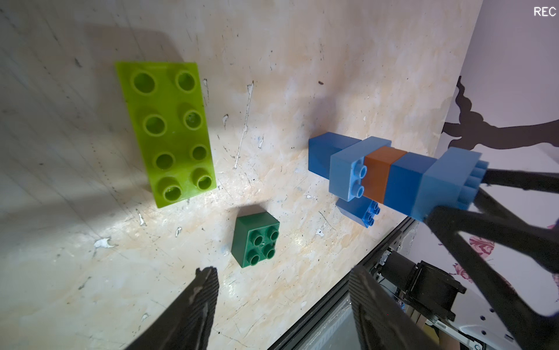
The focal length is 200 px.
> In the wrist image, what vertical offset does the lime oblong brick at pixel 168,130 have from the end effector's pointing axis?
Up 6.1 cm
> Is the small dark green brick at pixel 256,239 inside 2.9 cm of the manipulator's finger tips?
No
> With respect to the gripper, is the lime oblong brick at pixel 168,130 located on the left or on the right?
Left
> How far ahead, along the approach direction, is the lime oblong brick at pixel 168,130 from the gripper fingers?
~2.7 cm
